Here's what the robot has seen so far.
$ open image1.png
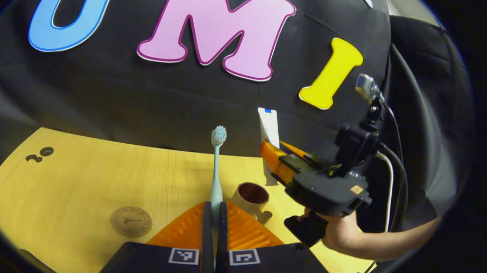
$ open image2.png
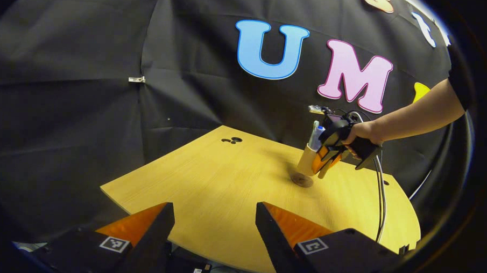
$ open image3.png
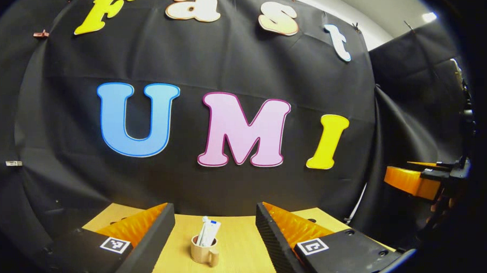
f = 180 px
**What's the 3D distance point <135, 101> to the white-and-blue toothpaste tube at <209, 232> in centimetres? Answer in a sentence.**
That's roughly 57.5 centimeters.

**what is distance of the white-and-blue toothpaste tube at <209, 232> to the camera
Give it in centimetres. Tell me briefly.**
44.3 centimeters from the camera.

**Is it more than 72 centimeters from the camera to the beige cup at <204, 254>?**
no

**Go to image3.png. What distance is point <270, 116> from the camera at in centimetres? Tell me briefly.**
68.6 centimeters.

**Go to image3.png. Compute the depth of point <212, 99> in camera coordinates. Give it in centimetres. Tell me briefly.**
61.2 centimeters.

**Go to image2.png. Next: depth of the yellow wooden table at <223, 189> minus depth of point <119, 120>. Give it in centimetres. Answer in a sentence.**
I'd say -17.4 centimeters.

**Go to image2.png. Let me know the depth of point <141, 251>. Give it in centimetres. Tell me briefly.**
Close to 6.4 centimeters.

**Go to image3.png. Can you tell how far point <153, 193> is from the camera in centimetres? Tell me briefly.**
Somewhere near 62.5 centimeters.

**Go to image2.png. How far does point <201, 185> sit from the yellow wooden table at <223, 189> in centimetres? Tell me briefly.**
roughly 6.4 centimeters

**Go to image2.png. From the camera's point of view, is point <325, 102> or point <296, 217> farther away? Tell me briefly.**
Looks like point <325, 102>.

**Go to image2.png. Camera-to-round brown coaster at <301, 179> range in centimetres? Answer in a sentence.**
It's about 59.0 centimeters away.

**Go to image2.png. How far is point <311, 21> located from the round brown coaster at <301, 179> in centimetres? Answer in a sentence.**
The distance is about 77.4 centimeters.

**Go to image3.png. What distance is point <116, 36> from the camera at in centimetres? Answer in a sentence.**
Its depth is about 45.0 centimeters.

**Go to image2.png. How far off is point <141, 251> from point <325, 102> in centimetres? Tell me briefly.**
roughly 84.5 centimeters

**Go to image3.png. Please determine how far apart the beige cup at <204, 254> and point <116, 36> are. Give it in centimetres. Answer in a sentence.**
It's about 98.9 centimeters.

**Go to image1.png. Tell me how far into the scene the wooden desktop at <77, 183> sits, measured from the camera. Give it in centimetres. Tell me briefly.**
25.4 centimeters from the camera.

